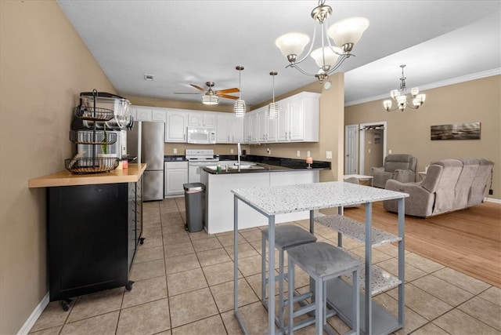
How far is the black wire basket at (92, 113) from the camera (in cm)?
209.5
